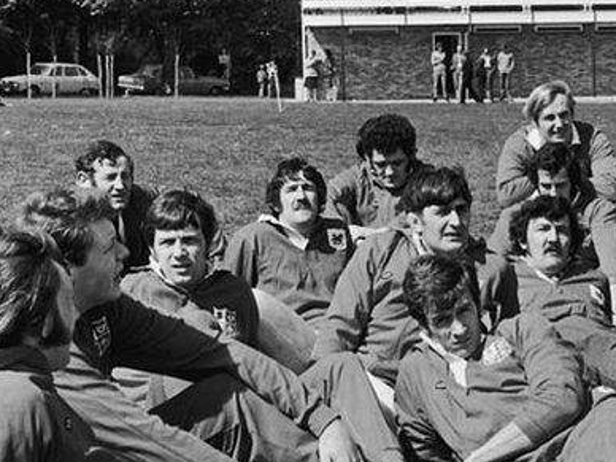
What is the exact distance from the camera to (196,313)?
25.5 ft

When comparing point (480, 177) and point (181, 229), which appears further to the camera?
point (480, 177)

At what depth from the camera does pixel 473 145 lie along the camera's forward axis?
23797 millimetres

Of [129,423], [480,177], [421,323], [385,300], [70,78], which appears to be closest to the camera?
[129,423]

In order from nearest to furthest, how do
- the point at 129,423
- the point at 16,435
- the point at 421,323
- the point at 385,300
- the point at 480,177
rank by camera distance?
the point at 16,435 < the point at 129,423 < the point at 421,323 < the point at 385,300 < the point at 480,177

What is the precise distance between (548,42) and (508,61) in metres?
7.99

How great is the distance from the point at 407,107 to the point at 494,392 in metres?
32.3

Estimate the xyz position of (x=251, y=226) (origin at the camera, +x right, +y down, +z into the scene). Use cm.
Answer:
(-33, -3, 1000)

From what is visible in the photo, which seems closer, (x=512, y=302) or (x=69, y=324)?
(x=69, y=324)

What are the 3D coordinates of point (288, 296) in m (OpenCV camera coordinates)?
(-0.11, 0.37, 9.56)

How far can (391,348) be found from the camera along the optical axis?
27.6 ft

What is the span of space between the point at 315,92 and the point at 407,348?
2021 inches

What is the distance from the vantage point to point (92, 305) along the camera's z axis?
6.58 metres

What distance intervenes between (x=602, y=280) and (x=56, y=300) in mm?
5385

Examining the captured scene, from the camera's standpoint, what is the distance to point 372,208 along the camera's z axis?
37.7 feet

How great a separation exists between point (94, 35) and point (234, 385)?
2754 inches

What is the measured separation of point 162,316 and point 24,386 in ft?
7.75

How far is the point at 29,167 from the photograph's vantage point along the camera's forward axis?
20.3 meters

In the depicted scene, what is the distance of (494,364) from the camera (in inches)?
277

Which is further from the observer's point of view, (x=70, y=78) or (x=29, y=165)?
(x=70, y=78)

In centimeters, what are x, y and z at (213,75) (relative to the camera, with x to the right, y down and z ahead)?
(-441, -732, 7949)

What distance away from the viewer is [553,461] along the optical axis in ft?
22.0

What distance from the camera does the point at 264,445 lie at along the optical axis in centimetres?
713
